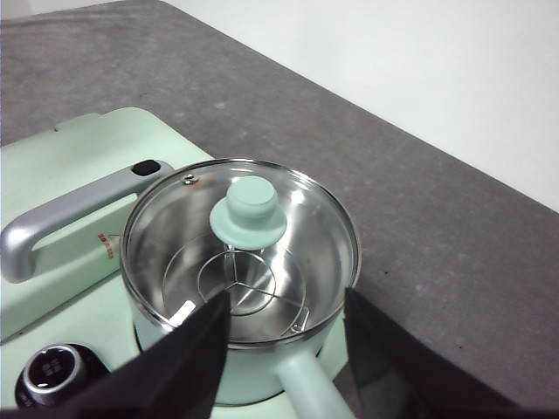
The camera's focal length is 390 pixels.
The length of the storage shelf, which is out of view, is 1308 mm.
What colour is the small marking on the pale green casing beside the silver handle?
Reddish orange
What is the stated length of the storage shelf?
1308 mm
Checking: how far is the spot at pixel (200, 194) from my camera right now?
12 in
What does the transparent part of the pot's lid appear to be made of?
Clear glass
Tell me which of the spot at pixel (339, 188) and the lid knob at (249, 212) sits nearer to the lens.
the lid knob at (249, 212)
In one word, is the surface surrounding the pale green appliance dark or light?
Dark
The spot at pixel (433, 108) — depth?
25 in
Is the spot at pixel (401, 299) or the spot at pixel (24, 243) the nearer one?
the spot at pixel (24, 243)
